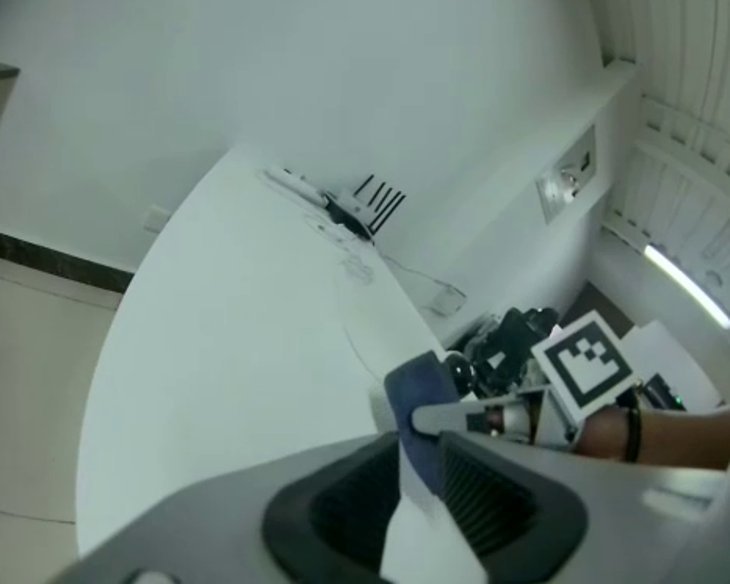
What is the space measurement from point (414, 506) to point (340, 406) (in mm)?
134

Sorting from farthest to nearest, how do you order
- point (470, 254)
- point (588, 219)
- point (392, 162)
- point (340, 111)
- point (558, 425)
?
1. point (588, 219)
2. point (470, 254)
3. point (392, 162)
4. point (340, 111)
5. point (558, 425)

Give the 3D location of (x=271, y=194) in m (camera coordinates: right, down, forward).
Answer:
(-0.263, -0.272, 0.640)

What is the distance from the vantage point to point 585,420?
98 mm

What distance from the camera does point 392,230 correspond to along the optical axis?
1244mm

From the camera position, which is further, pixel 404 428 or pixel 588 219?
pixel 588 219

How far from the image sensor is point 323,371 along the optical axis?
273 mm

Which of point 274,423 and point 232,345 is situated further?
point 232,345

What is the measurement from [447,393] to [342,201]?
2.539 ft

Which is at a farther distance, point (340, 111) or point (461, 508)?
point (340, 111)

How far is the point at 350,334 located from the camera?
370mm

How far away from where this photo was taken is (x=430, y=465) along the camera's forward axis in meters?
0.173

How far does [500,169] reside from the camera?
114.7cm

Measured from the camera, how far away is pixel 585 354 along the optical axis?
11.6cm

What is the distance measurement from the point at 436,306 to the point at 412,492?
4.388 feet

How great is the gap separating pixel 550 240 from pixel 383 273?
5.271ft

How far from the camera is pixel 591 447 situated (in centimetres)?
9.0

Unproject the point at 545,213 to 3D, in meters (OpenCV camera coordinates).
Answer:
(1.161, -0.557, 1.252)

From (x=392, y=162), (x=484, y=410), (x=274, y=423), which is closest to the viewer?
(x=484, y=410)

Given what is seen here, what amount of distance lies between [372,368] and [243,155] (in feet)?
2.835

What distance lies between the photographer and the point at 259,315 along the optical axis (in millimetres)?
280

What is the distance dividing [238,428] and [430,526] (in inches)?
8.22

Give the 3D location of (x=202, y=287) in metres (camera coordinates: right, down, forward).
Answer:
(-0.186, -0.009, 0.253)
